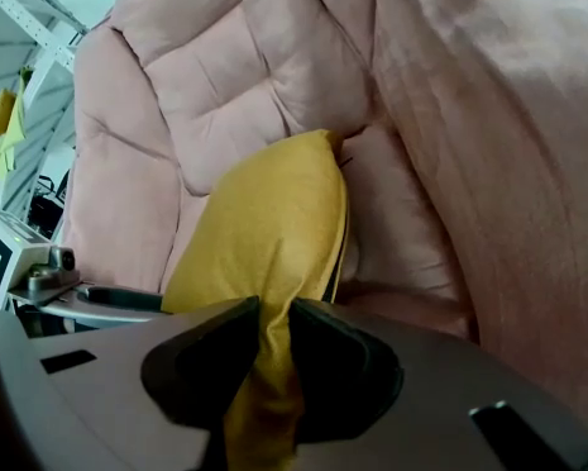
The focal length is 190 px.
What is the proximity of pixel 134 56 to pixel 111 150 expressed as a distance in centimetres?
21.4

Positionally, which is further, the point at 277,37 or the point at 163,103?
the point at 163,103

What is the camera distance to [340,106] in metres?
0.21

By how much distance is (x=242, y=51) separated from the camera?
0.20 metres

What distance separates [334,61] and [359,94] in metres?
0.05

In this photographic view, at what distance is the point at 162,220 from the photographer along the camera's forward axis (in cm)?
27.4

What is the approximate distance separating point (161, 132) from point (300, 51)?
0.941 feet

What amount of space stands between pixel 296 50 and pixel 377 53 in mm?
110

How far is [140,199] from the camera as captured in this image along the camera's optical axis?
0.811 ft

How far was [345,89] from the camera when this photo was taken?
19.1 centimetres

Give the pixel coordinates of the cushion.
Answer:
(264,228)

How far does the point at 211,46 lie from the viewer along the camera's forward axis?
0.20 meters

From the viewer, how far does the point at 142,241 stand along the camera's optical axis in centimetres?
24.1

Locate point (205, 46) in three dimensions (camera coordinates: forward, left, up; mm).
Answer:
(203, 143, 309)

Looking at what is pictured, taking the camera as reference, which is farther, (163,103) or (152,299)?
(163,103)

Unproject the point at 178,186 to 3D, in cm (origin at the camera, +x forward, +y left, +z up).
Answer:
(31.3, 21.6, 8.7)

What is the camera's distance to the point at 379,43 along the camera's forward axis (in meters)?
0.12

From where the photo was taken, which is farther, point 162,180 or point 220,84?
point 162,180
